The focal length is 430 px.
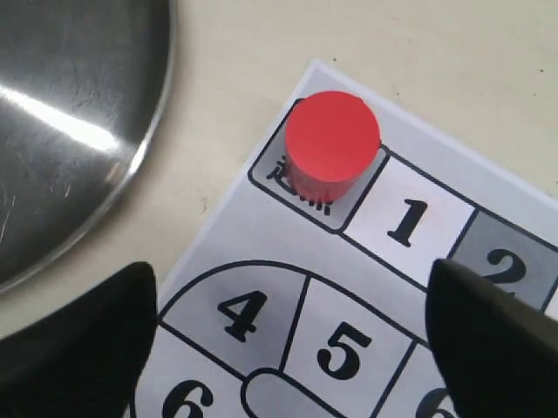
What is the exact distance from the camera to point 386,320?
195 mm

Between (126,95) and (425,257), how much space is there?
163 mm

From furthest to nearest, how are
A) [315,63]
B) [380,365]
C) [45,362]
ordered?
[315,63] > [380,365] > [45,362]

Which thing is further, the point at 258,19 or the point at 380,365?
the point at 258,19

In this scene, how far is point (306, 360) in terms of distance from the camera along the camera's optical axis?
193mm

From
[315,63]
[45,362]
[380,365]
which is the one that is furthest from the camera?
[315,63]

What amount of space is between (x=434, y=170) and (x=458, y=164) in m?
0.01

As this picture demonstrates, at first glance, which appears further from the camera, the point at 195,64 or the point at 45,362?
the point at 195,64

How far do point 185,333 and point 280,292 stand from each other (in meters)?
0.05

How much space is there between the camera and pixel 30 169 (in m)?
0.21

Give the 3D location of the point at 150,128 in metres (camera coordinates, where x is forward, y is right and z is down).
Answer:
(0.199, -0.059, -0.029)

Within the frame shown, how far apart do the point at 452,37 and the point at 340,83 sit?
61 millimetres

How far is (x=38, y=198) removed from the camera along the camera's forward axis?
206 mm

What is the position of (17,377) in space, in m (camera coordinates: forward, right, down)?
(0.061, -0.036, 0.026)

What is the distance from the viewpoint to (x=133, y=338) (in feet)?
0.34

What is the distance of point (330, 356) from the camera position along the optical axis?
0.19 metres

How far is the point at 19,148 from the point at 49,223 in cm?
4.1

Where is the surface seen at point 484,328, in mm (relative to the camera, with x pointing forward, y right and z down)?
(91, 43, 29)

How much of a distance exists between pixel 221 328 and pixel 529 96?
185mm

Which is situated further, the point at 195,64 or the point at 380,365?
the point at 195,64

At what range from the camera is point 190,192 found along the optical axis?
0.680 feet

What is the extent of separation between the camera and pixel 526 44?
0.710ft

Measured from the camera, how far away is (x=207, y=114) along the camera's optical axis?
0.701 ft
